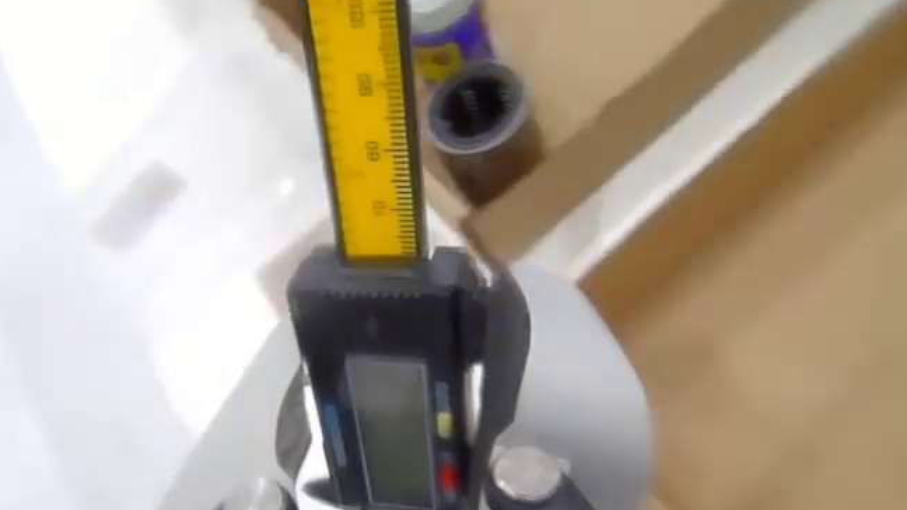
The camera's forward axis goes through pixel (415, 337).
### Camera-frame coordinates of the yellow-and-black digital caliper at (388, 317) (x forward, y left, z up), in millimeters?
(110, 3, 4)

### Tell me the x, y and z of the black cylinder as seen from the camera, in millimeters, with x forward, y left, z up.
(318, -37, 106)

